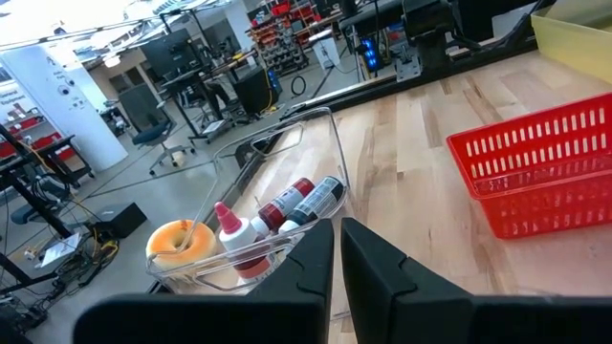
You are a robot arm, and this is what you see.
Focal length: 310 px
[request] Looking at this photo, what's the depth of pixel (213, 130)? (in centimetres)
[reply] 437.1 centimetres
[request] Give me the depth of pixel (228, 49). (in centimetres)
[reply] 425.8 centimetres
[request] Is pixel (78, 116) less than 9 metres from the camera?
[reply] Yes
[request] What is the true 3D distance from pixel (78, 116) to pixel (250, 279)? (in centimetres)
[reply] 482.9 centimetres
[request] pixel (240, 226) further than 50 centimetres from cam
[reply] No
